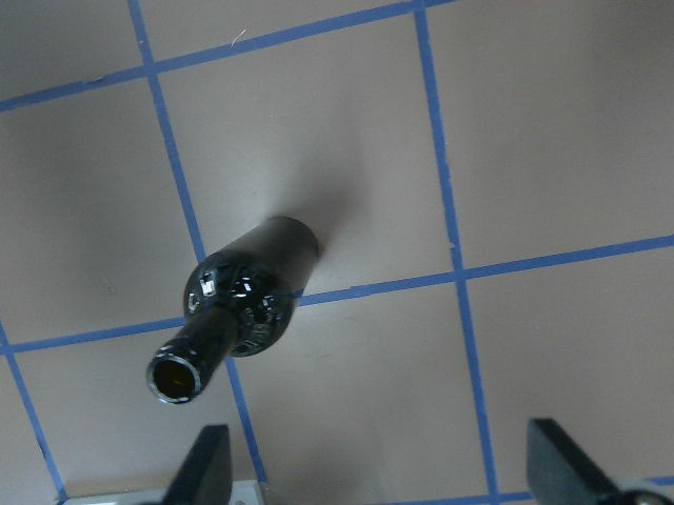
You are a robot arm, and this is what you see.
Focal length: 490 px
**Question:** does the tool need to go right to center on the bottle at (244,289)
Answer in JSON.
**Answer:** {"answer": false}

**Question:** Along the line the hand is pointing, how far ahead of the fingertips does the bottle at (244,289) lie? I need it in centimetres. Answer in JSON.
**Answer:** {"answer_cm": 14.1}

